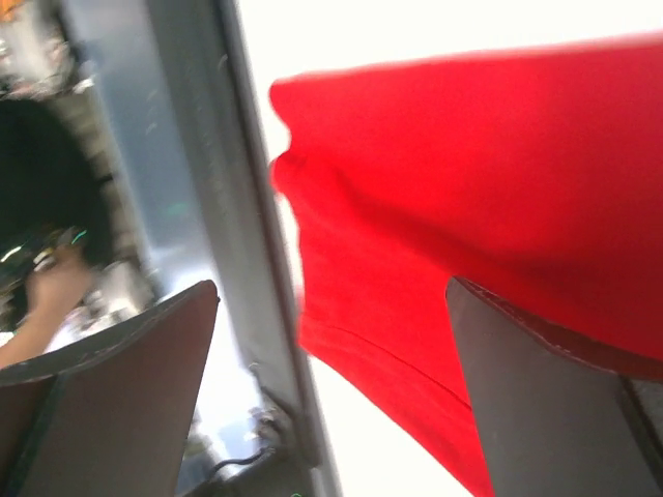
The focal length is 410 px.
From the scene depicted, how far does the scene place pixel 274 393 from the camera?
0.401m

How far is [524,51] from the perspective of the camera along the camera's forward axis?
12.0 centimetres

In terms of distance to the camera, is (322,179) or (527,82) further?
(322,179)

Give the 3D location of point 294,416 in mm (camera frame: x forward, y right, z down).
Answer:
(377, -40, 160)

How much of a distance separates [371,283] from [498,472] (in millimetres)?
112

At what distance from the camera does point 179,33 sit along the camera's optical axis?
0.301m

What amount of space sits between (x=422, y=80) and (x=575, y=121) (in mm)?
56

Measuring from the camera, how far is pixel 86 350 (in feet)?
0.265

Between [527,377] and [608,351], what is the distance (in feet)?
0.065

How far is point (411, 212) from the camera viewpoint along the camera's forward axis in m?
0.176

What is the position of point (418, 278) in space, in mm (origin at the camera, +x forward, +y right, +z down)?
(183, 36, 14)

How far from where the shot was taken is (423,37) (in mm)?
145

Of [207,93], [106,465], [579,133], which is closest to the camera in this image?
[106,465]

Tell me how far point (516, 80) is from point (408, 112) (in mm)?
43

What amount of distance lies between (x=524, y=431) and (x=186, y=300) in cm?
9.4

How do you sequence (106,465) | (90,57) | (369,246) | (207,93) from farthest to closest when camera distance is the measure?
(90,57)
(207,93)
(369,246)
(106,465)

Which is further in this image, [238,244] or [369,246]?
[238,244]

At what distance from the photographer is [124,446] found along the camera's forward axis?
8.6 cm

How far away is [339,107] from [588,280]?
4.83 inches

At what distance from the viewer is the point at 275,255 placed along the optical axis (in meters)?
0.307

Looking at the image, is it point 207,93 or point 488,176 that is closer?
point 488,176

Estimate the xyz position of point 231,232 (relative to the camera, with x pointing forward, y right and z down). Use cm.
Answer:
(35.2, -9.2, -1.2)

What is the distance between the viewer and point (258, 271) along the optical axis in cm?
32.9
